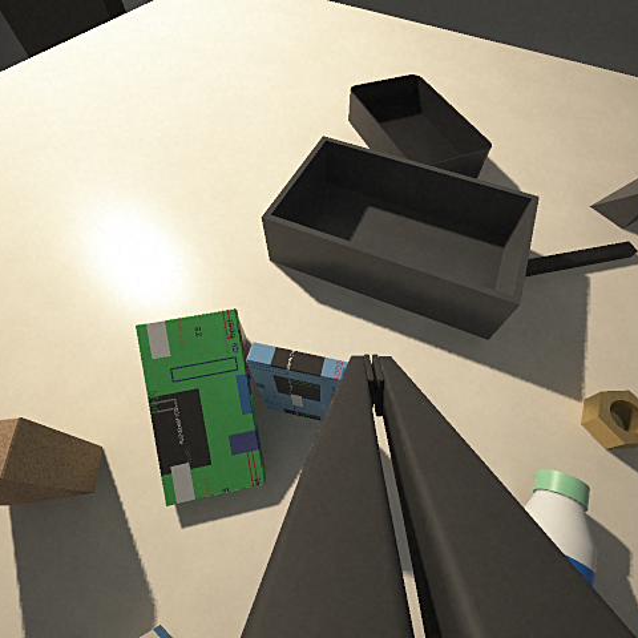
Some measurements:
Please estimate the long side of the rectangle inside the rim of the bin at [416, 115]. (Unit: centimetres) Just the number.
17.3
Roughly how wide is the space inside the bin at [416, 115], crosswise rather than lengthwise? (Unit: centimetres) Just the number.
10.1
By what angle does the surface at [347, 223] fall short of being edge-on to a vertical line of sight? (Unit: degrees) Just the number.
90
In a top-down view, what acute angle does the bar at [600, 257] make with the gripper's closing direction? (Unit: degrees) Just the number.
14
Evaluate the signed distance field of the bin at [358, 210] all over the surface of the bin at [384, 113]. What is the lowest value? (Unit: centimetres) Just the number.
2.1
